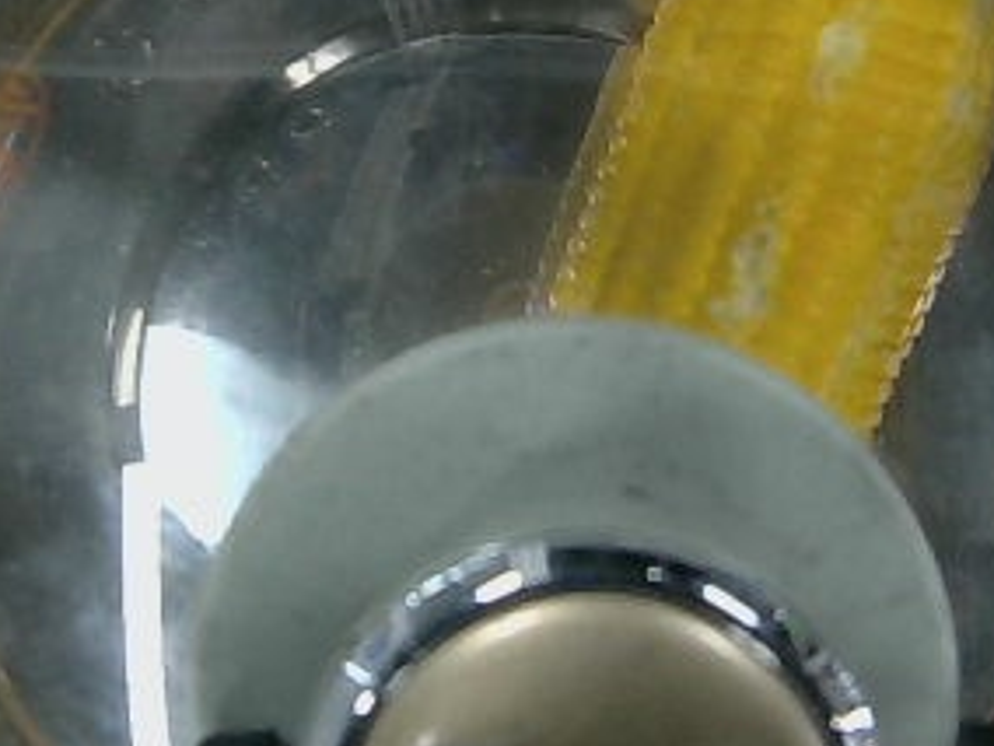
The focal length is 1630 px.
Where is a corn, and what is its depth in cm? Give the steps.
Location: (785, 155)
Endpoints: (619, 64), (971, 202)
Apparent size = √((971 - 619)² + (202 - 64)²) = 378 px
True size ≈ 5.2 cm
Distance = focal length × true size / apparent size = 1630 × 5.2 / 378 = 22.4 cm
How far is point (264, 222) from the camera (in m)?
0.266
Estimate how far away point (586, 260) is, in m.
0.230
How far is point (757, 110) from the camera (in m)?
0.215
